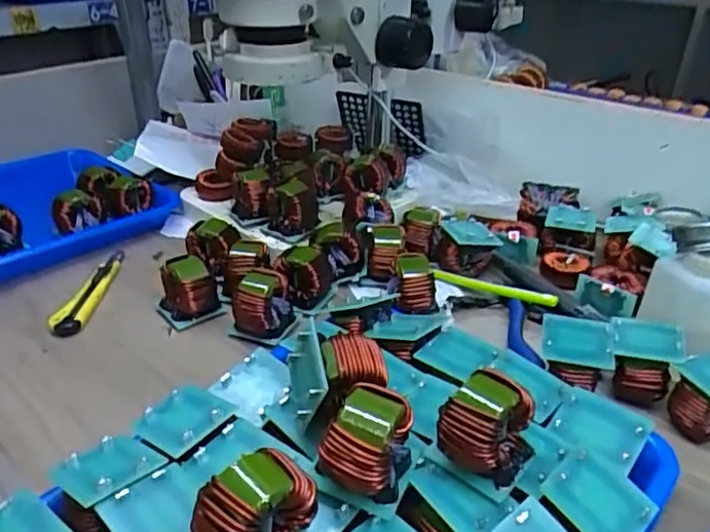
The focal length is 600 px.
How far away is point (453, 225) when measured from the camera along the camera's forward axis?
591mm

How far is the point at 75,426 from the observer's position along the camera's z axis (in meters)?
0.400

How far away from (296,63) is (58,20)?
4.446ft

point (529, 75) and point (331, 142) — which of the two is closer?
point (331, 142)

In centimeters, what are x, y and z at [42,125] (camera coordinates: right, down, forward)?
(-51.8, -23.3, 99.6)

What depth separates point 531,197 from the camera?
0.667 meters

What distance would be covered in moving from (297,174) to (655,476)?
41.4 cm

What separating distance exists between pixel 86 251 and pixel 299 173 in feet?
0.760

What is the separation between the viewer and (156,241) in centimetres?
64.7

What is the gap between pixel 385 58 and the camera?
66.0 cm

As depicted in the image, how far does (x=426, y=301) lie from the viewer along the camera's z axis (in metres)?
0.509

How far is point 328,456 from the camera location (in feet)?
0.909

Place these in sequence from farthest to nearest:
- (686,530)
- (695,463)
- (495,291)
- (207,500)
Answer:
(495,291)
(695,463)
(686,530)
(207,500)

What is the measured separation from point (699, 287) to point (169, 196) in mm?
531

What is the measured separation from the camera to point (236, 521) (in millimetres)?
235

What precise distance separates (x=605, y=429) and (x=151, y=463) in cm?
24.7

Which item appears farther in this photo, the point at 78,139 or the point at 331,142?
the point at 78,139

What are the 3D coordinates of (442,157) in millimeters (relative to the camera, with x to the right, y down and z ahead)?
(99, -123, 689)

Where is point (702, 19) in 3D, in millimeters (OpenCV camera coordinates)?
(1066, -758, 1898)

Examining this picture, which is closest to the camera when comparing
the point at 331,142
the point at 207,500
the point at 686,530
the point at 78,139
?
the point at 207,500

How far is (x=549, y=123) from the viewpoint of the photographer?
0.701 m

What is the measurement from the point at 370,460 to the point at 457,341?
0.568ft

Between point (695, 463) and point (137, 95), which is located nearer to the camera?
point (695, 463)
